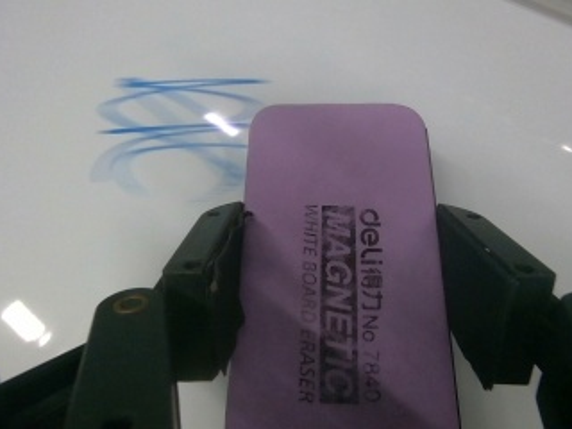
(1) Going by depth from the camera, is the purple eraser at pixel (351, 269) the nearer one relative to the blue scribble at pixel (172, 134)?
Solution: Yes
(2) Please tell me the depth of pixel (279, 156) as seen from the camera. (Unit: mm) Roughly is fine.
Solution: 96 mm
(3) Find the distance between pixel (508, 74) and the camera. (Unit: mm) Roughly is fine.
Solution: 146 mm
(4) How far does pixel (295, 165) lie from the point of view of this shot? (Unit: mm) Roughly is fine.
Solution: 94 mm
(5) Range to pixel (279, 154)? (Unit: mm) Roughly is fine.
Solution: 96 mm
